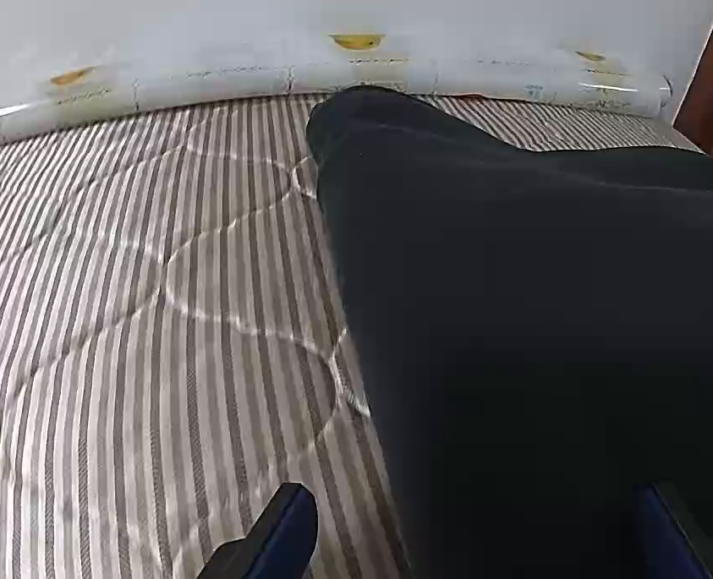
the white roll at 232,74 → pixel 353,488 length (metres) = 0.323
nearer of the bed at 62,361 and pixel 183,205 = bed at 62,361
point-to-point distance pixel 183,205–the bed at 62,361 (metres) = 0.115
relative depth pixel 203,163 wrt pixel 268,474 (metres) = 0.146
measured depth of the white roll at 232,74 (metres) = 0.370
